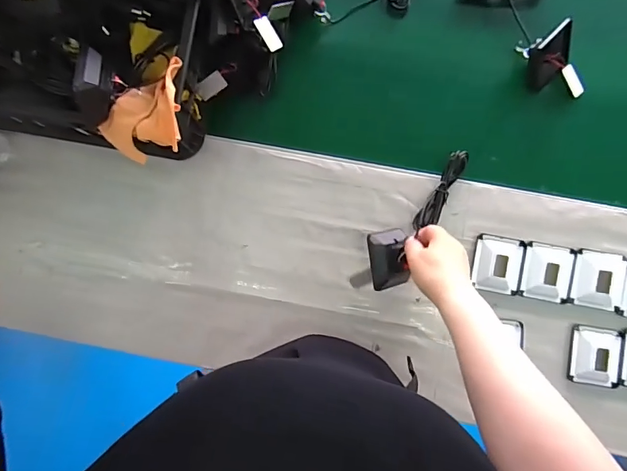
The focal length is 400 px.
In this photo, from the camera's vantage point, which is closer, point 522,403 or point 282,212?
point 522,403

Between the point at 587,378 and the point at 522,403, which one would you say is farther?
the point at 587,378

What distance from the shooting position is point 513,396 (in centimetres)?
33.9

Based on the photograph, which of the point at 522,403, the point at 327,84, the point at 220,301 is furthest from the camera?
the point at 327,84

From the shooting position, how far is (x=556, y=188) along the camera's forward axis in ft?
2.030

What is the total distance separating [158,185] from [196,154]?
7.3 centimetres

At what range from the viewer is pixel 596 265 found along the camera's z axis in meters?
0.601

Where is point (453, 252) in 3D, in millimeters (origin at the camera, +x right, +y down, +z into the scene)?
(153, 19, 459)

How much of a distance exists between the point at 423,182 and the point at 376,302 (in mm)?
186

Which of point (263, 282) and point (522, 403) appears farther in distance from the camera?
point (263, 282)

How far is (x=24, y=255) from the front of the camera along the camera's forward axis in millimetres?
570

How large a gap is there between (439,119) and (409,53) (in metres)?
0.113

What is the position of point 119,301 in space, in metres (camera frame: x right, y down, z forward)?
(-0.258, 0.087, 0.516)

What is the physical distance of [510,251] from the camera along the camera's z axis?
23.60 inches

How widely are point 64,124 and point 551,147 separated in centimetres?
68.4

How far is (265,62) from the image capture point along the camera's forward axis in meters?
0.601

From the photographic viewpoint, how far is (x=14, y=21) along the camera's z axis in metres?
0.408

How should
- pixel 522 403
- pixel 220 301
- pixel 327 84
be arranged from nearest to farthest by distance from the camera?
pixel 522 403
pixel 220 301
pixel 327 84

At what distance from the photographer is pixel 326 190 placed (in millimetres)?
602

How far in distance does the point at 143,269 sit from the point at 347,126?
395 mm

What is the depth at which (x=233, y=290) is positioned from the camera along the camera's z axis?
0.589 metres

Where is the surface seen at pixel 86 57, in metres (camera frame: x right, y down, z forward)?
(-0.238, -0.186, 0.406)

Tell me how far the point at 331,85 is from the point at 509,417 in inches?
20.72
